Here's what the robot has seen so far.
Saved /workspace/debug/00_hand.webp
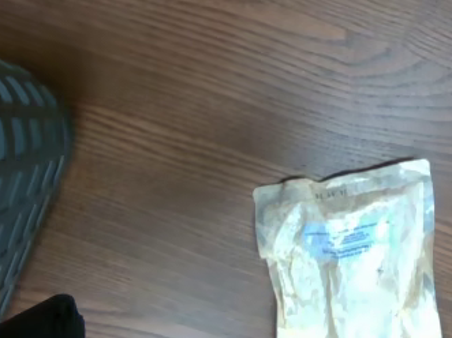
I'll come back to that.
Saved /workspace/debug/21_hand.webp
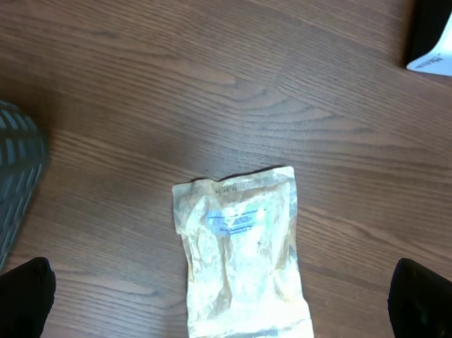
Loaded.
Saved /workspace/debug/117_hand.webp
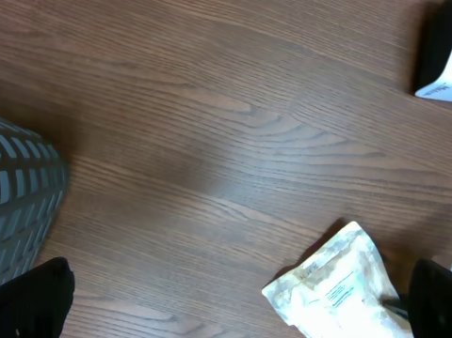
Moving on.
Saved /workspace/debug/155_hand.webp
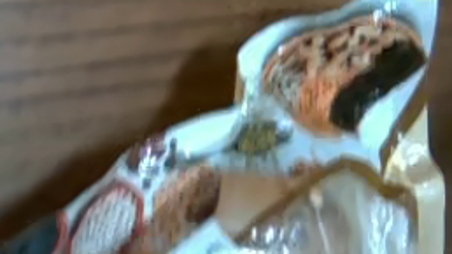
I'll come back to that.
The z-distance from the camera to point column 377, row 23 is 148 mm.
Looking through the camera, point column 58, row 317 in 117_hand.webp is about 91 mm away.
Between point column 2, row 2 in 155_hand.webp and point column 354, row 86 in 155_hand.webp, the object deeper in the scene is point column 354, row 86 in 155_hand.webp.
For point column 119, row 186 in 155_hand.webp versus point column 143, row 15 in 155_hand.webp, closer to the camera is point column 119, row 186 in 155_hand.webp.
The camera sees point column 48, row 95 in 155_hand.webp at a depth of 126 mm.
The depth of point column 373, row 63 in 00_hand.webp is 353 mm.
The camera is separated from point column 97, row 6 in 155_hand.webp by 135 mm.
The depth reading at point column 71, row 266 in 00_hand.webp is 404 mm.
